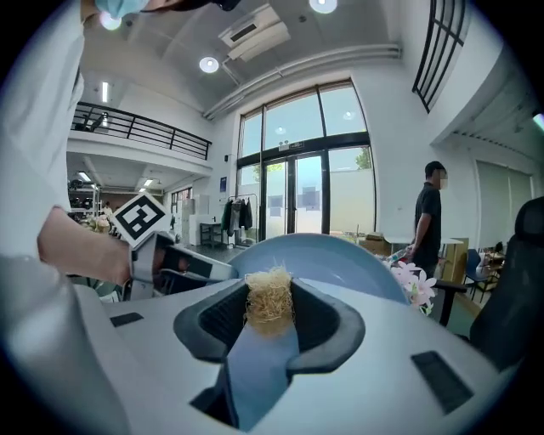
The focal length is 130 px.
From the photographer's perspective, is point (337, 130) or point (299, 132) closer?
point (337, 130)

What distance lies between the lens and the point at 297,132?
9.108 ft

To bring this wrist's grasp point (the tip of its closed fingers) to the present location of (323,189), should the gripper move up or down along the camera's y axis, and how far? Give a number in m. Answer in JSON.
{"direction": "up", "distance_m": 0.565}

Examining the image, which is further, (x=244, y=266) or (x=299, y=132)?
(x=299, y=132)

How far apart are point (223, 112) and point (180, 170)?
260.8 centimetres

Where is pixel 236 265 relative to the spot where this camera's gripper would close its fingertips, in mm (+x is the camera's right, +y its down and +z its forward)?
(-46, 29, 88)

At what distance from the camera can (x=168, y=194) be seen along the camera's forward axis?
17.906 ft

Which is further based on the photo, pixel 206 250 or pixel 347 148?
pixel 206 250

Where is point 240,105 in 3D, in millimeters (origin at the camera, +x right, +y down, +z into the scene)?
(-921, -3519, 3346)

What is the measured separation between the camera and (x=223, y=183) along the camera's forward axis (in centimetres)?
365.7

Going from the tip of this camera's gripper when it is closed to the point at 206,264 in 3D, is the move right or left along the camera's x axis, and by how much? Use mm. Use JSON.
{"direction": "left", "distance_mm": 78}

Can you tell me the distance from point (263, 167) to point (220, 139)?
6.653ft

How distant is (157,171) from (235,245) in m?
3.60

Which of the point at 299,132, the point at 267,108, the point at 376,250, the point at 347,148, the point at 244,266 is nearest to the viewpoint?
the point at 244,266

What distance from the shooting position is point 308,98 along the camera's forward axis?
2579 millimetres

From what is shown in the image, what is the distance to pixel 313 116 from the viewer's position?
100.75 inches

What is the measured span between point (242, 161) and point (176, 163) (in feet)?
6.66

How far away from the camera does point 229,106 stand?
132.49 inches

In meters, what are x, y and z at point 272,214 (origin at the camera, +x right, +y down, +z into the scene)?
(0.070, -0.004, 3.146)

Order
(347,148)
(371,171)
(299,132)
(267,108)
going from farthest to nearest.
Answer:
(267,108) > (299,132) > (347,148) > (371,171)

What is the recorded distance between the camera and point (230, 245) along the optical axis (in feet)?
11.86

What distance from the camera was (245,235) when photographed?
12.031ft

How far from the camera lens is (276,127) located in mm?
3082

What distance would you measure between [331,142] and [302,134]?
2.485 feet

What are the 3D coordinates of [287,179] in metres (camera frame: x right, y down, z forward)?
(0.425, -0.821, 2.922)

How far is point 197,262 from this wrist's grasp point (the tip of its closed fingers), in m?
0.10

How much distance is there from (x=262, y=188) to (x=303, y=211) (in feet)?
4.02
